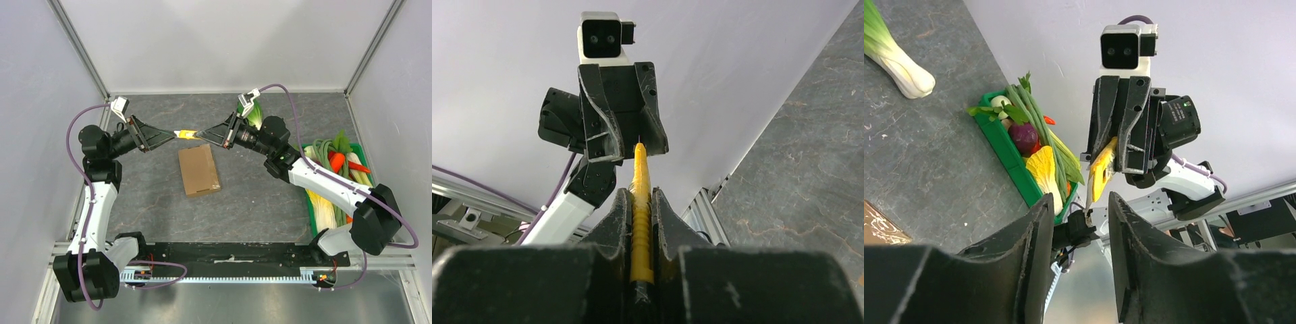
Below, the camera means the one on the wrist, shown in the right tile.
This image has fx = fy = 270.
[request] If the hand keeps moving straight where it points, how far until the fingertips are level with the knife near (1102, 169)?
(A) 2.3 in (B) 1.1 in (C) 0.6 in
[reply] (B)
[request] To get my fingers lined up with the knife near (1102, 169), which way and how far do I move sideways? (Unit: inches)
[reply] 0.6 in right
